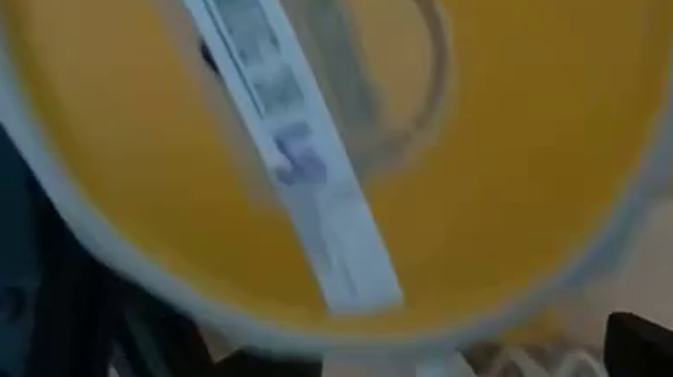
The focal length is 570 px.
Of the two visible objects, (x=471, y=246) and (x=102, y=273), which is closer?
(x=471, y=246)

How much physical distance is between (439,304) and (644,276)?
124mm

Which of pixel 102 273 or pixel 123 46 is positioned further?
pixel 102 273

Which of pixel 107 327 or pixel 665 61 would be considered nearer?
pixel 665 61

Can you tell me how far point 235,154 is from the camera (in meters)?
0.06

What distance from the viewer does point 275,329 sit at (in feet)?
0.22

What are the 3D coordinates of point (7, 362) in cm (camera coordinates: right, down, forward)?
(-7.9, 4.3, 14.6)

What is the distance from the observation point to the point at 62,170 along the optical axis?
0.06m

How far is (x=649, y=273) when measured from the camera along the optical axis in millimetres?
154

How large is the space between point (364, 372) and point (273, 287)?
0.13 meters

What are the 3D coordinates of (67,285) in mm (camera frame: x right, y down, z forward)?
(-69, 26, 157)

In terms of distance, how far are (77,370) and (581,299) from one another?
142mm

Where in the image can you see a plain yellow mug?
(329,98)

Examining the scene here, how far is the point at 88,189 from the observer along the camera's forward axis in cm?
6.3

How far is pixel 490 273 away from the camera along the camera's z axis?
58 mm

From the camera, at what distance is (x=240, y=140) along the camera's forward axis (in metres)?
0.06

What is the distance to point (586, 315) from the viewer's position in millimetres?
163
